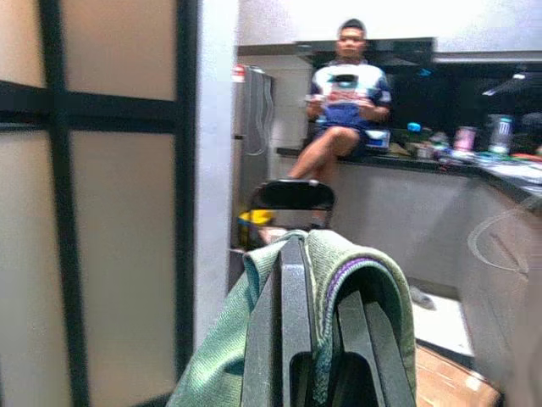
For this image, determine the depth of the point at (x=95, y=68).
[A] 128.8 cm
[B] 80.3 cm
B
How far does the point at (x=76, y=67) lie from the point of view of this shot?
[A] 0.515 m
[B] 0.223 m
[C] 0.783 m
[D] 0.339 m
C
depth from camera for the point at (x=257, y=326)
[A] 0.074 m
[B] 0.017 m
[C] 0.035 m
A
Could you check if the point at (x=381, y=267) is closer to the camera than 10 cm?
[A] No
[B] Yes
B
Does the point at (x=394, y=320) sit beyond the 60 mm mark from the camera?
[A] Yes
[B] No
A
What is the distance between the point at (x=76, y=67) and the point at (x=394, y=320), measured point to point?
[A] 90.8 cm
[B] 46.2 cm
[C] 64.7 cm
A
